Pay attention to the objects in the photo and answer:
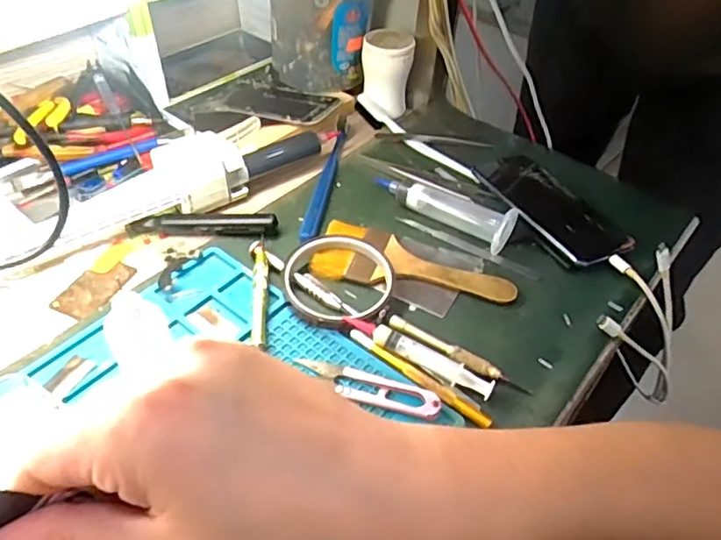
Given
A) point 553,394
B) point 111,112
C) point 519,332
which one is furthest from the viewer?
point 111,112

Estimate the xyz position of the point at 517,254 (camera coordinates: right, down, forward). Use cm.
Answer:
(13.7, -1.3, 49.3)

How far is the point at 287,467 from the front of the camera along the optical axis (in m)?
0.16

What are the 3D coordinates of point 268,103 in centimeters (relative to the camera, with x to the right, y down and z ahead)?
(-10.3, -18.8, 63.4)

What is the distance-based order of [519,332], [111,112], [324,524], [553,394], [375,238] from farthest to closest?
[111,112]
[375,238]
[519,332]
[553,394]
[324,524]

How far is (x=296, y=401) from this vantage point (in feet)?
0.57

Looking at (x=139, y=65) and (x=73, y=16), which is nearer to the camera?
(x=73, y=16)

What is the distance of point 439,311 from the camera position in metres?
0.44

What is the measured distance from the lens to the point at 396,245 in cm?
47.9

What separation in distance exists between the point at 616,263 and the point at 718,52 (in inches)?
18.65

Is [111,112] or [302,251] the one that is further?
[111,112]

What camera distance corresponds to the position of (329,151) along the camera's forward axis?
57.1 centimetres

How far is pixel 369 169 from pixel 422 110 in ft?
0.41

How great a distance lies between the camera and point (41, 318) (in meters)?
0.42

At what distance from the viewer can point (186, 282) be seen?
441 mm

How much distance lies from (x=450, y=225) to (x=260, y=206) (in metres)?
0.17

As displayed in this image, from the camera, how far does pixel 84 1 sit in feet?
1.67

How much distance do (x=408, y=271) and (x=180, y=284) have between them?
181 mm

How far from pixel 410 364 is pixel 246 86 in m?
0.42

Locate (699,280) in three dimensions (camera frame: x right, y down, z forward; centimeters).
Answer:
(103.6, 3.1, 172.6)

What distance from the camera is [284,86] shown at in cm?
65.3

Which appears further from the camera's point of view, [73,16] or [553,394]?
[73,16]

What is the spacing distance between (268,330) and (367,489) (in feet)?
0.85
